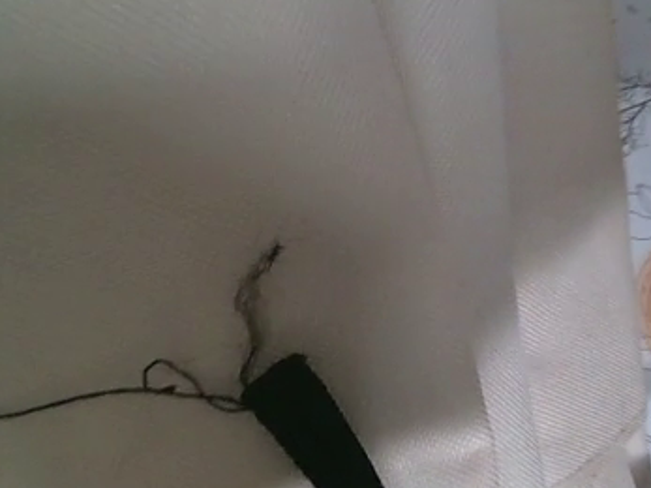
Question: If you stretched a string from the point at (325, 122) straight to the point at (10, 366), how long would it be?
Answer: 5.6 cm.

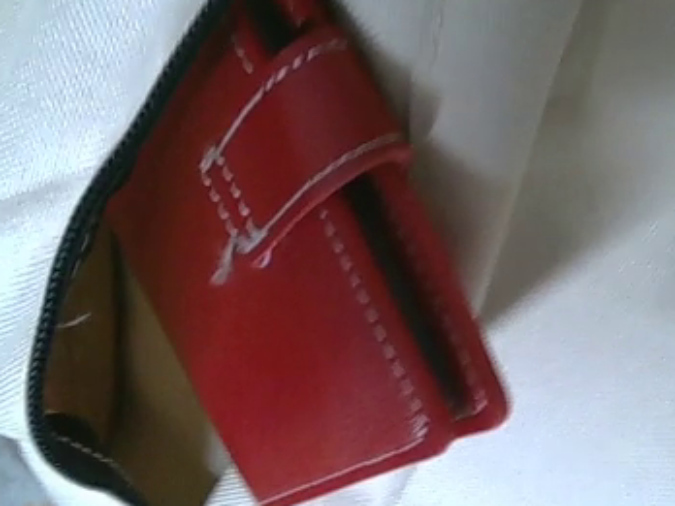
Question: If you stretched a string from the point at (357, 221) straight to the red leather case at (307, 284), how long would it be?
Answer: 1.4 cm.

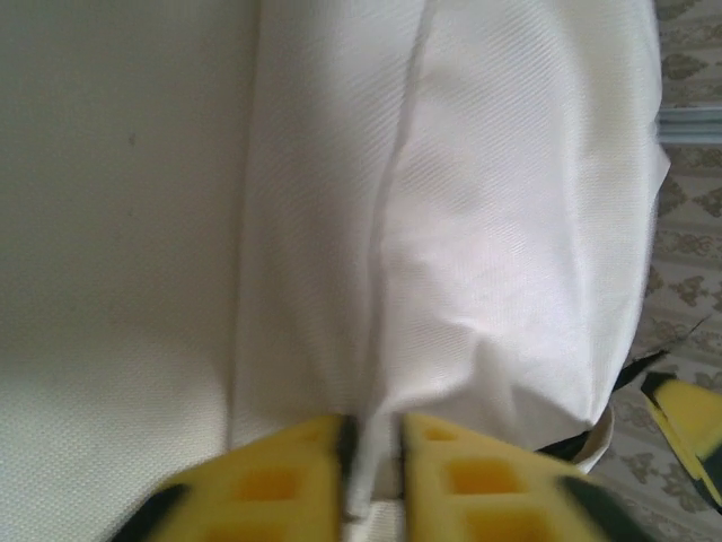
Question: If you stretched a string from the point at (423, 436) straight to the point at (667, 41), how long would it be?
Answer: 66.8 cm.

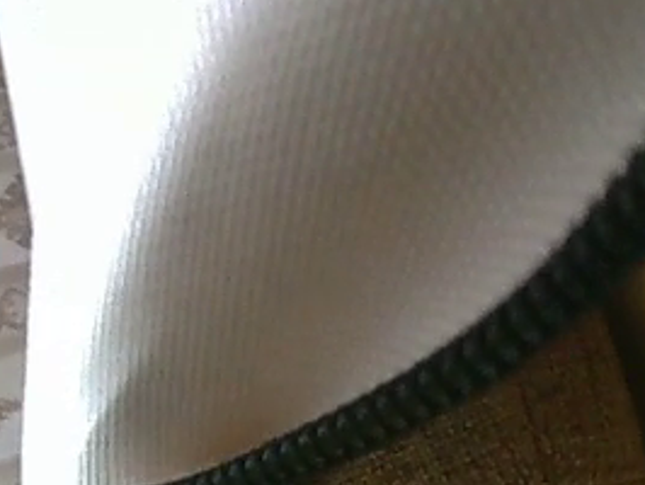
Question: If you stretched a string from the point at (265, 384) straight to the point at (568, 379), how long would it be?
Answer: 2.4 cm.

